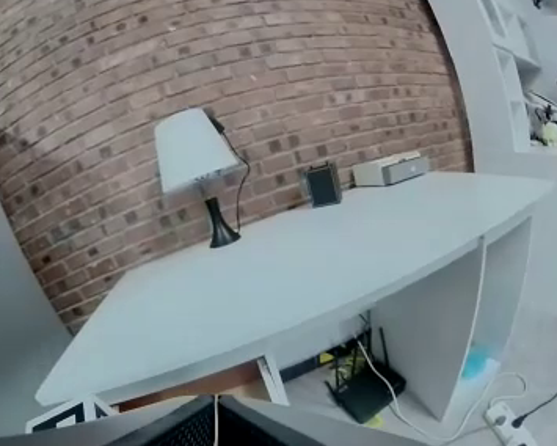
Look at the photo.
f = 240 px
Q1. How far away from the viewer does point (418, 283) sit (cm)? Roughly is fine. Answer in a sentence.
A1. In this image, the depth of point (418, 283) is roughly 67 cm.

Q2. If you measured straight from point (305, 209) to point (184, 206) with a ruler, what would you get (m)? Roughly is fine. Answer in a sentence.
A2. The vector from point (305, 209) to point (184, 206) has a length of 0.40 m.

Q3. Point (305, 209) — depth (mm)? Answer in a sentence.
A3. Point (305, 209) is at a depth of 815 mm.

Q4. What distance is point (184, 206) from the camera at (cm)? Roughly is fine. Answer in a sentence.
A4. From the lens, point (184, 206) is about 75 cm away.

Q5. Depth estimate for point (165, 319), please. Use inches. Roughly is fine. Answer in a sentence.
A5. The distance from the camera to point (165, 319) is 12 in.

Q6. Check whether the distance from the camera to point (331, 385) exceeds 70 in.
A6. Nope

